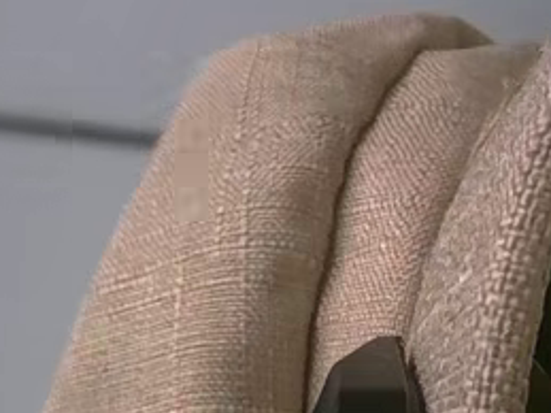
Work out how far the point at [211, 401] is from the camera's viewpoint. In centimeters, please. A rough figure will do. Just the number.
10
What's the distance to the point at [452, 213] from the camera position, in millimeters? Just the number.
104
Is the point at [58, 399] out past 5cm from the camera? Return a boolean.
True
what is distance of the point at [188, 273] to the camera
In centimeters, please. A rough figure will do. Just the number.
12
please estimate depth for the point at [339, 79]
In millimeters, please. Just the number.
139
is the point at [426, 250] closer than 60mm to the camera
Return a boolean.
False
